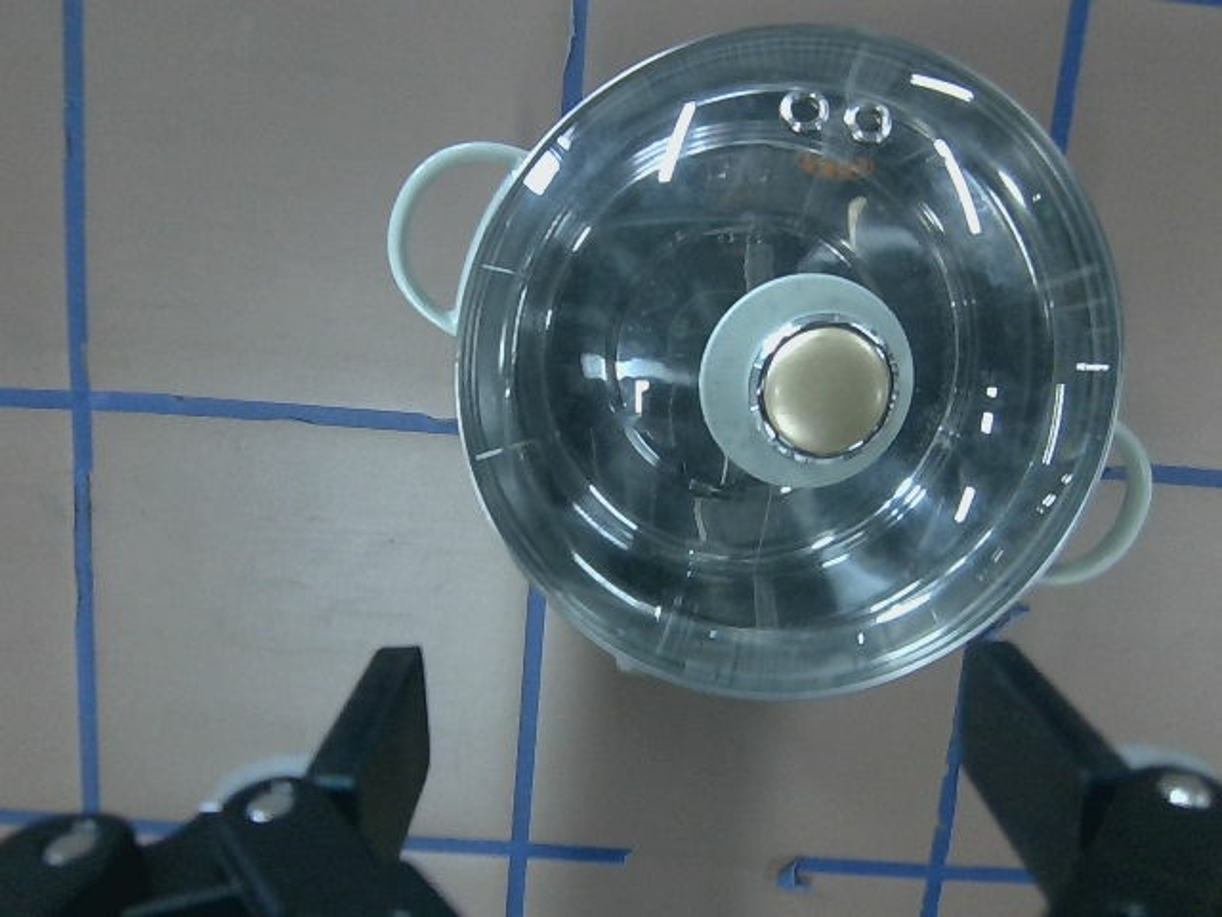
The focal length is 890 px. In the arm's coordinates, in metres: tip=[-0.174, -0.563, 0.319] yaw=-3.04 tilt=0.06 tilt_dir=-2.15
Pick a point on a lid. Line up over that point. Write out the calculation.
Lid: at (791, 329)
Going straight down, the gripper lands at: (638, 438)
Gap right in the picture ≈ 0.040 m
Gap up in the picture ≈ 0.058 m
Picture right, in the arm's axes = (cos(yaw), sin(yaw)) = (cos(-3.04), sin(-3.04)) = (-0.995, -0.101)
Picture up, in the arm's axes = (-sin(yaw), cos(yaw)) = (0.101, -0.995)
Move = gap right × picture right + gap up × picture up = 0.040 × (-0.995, -0.101) + 0.058 × (0.101, -0.995) = (-0.034, -0.062) m
Goal = tip + move = (-0.174, -0.563) + (-0.034, -0.062) = (-0.208, -0.625) m
Distance to move = √((-0.034)² + (-0.062)²) = 0.071 m
Lined up before moving (within 0.02 m)? 0.071 ≥ 0.02, so no
